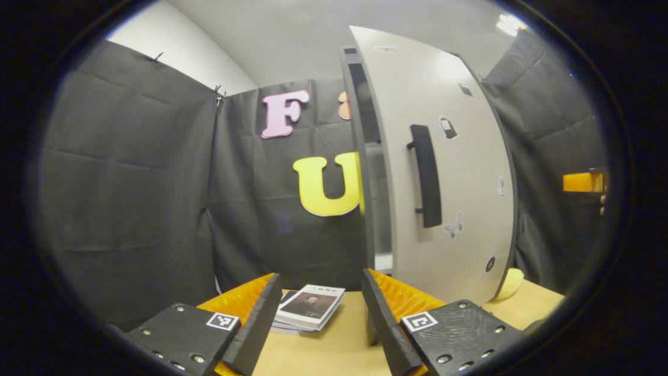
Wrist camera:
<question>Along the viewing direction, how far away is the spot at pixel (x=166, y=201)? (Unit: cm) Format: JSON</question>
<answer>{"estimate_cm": 63.3}</answer>
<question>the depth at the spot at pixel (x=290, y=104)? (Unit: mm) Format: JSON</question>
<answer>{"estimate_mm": 1027}</answer>
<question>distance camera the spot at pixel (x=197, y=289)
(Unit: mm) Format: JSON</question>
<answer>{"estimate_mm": 667}</answer>
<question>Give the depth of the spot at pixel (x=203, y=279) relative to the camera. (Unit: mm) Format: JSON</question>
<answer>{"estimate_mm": 734}</answer>
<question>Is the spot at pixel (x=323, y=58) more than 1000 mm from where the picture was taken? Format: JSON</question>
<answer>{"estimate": true}</answer>
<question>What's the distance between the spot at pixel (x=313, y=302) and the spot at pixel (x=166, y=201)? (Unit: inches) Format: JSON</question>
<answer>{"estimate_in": 32.1}</answer>
